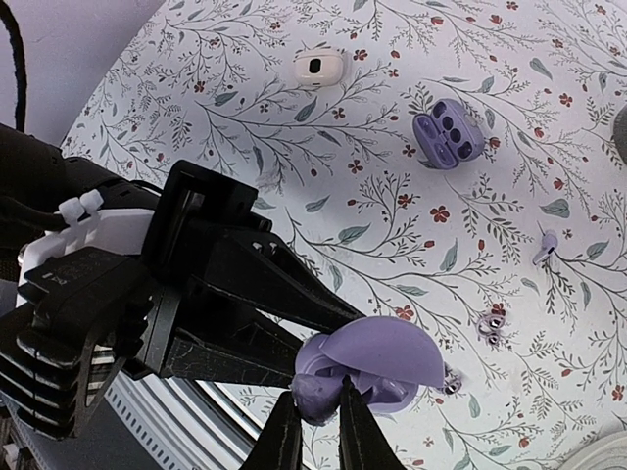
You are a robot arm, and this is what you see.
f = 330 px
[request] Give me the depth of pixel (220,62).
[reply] ~39 centimeters
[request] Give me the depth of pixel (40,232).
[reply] ~7 centimeters
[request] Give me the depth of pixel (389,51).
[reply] ~33 centimeters
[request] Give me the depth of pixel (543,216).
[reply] ~27 centimeters
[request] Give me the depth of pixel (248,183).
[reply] ~35 centimeters
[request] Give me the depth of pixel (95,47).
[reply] ~46 centimeters
